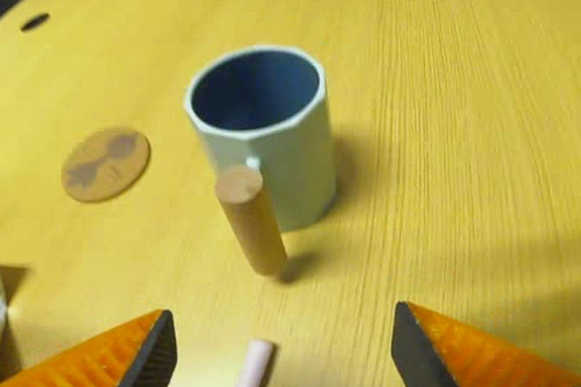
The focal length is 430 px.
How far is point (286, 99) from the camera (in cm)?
27.3
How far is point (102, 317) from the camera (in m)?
0.236
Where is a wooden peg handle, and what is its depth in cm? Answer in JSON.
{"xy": [244, 199], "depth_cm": 17.3}
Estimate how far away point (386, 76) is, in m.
0.360
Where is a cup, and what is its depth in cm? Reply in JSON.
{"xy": [256, 91], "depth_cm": 27.3}
